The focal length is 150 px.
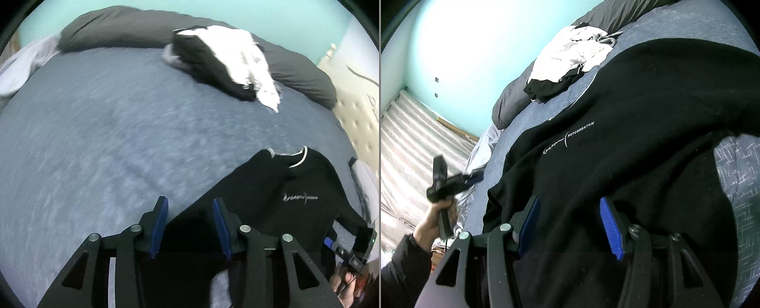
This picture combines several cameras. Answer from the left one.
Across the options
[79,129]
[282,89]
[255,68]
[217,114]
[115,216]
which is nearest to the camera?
[115,216]

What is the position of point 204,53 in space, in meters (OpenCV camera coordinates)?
(0.042, -0.300, 0.325)

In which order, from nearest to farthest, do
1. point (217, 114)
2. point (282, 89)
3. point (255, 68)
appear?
point (217, 114) → point (255, 68) → point (282, 89)

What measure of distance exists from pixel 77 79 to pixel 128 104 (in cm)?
24.5

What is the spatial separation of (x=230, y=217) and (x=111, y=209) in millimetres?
161

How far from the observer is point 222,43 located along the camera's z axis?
0.34 meters

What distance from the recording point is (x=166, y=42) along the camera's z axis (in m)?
0.44

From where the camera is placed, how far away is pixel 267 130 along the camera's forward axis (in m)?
0.35

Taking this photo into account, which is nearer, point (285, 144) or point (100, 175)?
point (100, 175)

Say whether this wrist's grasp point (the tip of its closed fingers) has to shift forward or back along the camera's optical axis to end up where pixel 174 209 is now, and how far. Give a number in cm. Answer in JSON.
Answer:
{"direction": "forward", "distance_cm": 6.3}

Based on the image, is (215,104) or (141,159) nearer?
(141,159)

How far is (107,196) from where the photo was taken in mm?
179

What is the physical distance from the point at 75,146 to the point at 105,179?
0.10 m

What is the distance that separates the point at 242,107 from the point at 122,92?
31.3 cm

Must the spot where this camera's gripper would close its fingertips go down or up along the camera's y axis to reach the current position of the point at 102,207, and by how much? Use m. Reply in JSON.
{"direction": "down", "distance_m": 0.030}

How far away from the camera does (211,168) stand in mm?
242

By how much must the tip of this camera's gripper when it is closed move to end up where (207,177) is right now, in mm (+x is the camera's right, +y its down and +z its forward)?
(29, -8, 101)

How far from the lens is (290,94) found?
0.56 meters

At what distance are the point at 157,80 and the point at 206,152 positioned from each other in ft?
0.81

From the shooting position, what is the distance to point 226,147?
0.27m

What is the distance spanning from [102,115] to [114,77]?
0.16m

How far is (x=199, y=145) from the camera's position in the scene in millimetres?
260

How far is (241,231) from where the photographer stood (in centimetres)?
6.9

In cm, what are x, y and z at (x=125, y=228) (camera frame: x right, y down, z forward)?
(-8.5, 8.8, 16.4)

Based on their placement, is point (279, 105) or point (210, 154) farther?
point (279, 105)

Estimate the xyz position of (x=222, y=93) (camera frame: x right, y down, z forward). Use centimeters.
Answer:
(9.1, -19.0, 37.3)

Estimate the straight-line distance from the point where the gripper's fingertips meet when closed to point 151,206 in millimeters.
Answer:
81
